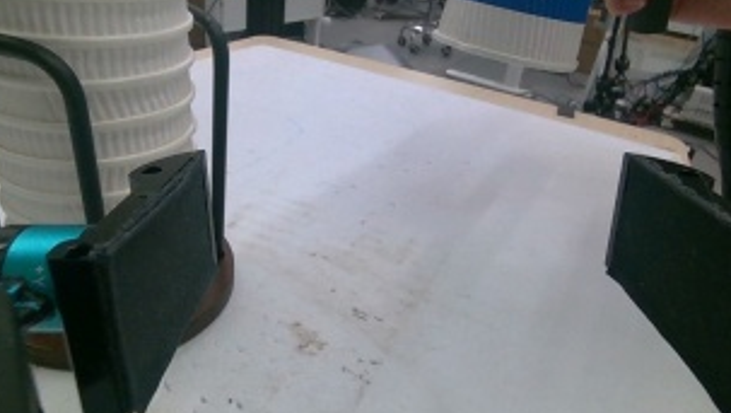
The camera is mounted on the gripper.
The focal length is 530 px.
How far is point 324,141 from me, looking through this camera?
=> Approximately 43.1cm
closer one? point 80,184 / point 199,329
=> Point 80,184
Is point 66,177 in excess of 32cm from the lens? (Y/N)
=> N
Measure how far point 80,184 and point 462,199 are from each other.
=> Approximately 25.8cm
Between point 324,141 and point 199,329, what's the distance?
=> Approximately 22.7cm
